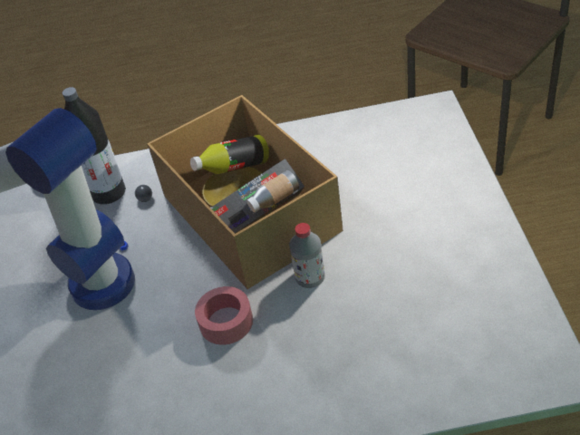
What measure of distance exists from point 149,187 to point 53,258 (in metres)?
0.34

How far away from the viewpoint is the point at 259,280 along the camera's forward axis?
1734 millimetres

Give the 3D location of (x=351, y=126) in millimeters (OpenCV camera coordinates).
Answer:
(157, -233, 2059)

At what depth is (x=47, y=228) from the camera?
1.93 meters

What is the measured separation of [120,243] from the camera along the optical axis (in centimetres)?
169.7

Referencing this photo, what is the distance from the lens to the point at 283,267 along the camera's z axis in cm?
175.8

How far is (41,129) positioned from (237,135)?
63.4cm

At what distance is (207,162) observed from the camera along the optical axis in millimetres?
1826

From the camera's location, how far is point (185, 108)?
345.2cm

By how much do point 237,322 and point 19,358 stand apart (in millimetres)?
470

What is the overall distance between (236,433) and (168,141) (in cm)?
71.2

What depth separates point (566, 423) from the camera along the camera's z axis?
2.25 meters

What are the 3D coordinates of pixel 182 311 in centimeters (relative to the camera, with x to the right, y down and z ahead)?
(-22.8, 19.9, 170.7)

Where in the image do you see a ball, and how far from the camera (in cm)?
[143, 193], 192.4 cm

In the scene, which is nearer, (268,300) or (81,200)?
(81,200)

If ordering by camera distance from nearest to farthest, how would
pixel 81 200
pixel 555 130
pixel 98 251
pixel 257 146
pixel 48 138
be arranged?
pixel 48 138, pixel 81 200, pixel 98 251, pixel 257 146, pixel 555 130

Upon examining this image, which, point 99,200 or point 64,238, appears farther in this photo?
point 99,200

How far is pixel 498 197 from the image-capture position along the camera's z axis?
5.995ft
